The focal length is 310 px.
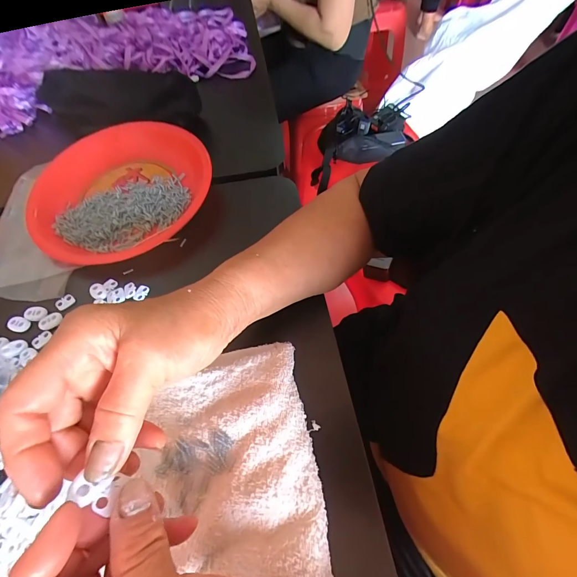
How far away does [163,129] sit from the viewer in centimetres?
42.3

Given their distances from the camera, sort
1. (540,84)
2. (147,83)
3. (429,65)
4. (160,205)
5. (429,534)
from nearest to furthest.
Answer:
(540,84)
(429,534)
(160,205)
(147,83)
(429,65)

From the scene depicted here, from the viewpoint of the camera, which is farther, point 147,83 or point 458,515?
point 147,83

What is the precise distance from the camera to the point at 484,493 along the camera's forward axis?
0.210m

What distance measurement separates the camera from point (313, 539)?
0.206m

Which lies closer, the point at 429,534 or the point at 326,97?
the point at 429,534

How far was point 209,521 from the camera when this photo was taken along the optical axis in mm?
212

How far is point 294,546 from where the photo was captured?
203mm

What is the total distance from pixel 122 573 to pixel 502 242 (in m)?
0.375

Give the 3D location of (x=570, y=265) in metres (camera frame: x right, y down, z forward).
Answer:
(0.267, -0.022, 0.293)

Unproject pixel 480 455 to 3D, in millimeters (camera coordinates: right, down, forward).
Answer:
(130, 113, 211)

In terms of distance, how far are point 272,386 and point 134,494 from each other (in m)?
0.121

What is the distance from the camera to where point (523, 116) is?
23.6 centimetres

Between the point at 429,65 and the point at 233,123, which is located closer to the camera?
the point at 233,123

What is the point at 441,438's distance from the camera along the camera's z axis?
0.246 metres

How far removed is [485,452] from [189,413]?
0.219m

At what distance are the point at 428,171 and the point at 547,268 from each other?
15.4 centimetres

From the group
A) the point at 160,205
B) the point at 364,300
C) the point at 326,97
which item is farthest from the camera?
the point at 326,97

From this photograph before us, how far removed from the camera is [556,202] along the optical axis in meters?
0.272

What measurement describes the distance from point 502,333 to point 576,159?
16.5cm

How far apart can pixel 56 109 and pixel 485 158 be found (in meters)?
0.646

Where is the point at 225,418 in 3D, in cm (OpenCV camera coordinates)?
(-5.0, 10.4, 24.9)

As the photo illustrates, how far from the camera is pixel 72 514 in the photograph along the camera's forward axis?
141 mm
